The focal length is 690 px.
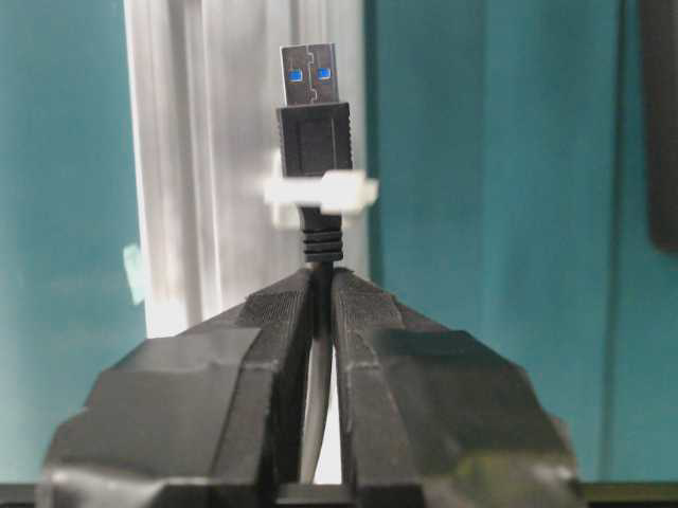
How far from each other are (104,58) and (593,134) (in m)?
0.152

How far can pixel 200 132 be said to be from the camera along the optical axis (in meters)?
0.176

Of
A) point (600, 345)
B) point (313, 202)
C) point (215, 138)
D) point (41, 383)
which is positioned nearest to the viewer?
point (313, 202)

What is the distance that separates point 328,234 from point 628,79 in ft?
0.420

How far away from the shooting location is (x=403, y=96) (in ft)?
0.684

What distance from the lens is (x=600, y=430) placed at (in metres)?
0.241

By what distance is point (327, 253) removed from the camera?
6.15 inches

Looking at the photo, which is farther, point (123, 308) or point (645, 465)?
point (645, 465)

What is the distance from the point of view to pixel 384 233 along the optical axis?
0.704 feet

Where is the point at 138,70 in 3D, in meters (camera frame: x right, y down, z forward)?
(-0.049, -0.048, 0.170)

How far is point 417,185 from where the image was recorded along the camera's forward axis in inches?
8.43

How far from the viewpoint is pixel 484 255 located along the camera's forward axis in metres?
0.222

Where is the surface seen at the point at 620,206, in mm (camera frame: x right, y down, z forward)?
(95, -19, 228)

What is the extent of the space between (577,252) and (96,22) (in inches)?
6.43

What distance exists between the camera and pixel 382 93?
207mm

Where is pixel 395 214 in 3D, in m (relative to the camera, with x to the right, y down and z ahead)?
(0.019, -0.015, 0.214)

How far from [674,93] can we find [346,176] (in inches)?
4.83

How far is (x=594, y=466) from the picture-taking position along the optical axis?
0.243 meters

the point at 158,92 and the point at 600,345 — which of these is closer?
the point at 158,92

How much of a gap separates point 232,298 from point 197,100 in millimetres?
52

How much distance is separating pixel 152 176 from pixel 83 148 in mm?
33

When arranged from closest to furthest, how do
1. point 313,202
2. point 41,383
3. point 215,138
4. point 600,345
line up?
point 313,202, point 215,138, point 41,383, point 600,345

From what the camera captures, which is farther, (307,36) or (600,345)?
(600,345)
